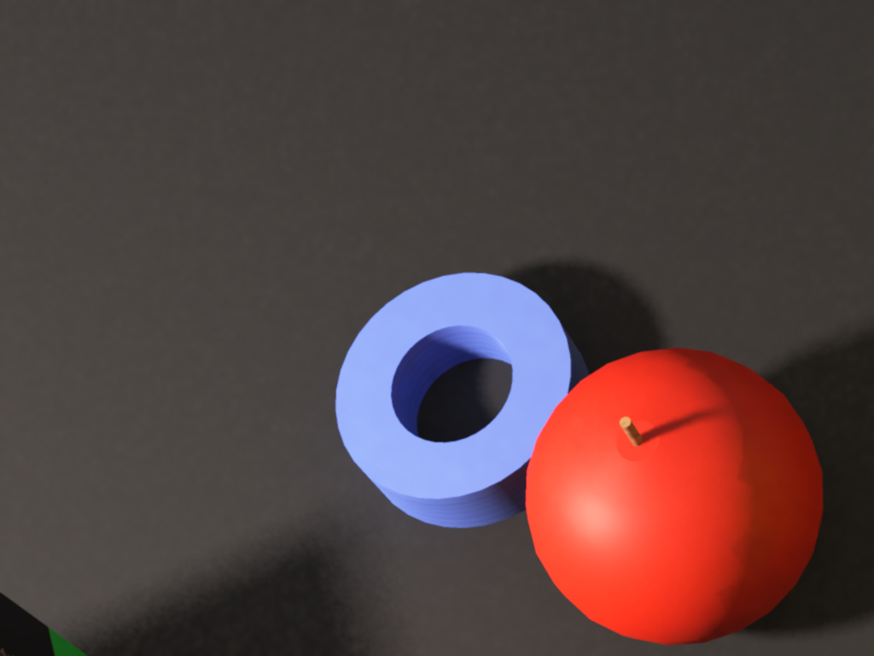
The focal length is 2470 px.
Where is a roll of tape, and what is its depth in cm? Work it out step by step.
Position in the image: (416, 359)
Edge pixels: (400, 509), (507, 280)
Size in pixels = √((507 − 400)² + (509 − 280)²) = 253 px
Actual size ≈ 6.3 cm
Distance from the camera = focal length × actual size ÷ size in pixels = 2470 × 6.3 ÷ 253 = 61.5 cm
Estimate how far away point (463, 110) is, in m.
0.671
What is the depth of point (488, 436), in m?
0.601
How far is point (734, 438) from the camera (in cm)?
53.6
